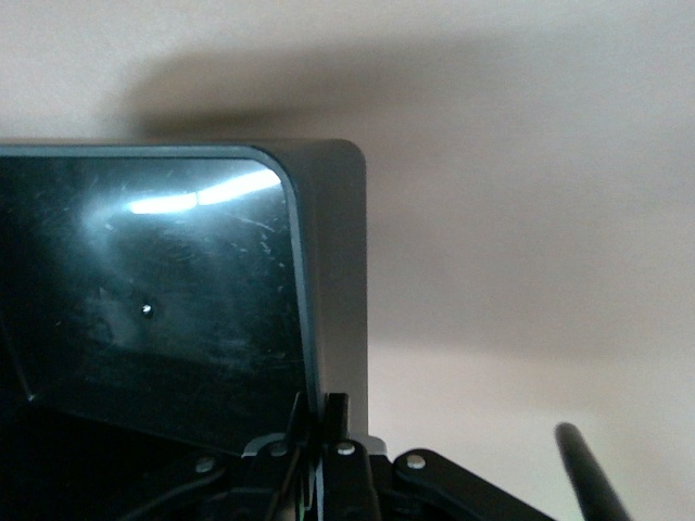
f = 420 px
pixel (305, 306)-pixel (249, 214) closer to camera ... pixel (305, 306)
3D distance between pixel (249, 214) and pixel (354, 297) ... 3.0 inches
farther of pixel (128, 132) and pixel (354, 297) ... pixel (128, 132)
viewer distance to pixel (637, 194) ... 11.3 inches
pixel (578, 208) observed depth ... 11.9 inches
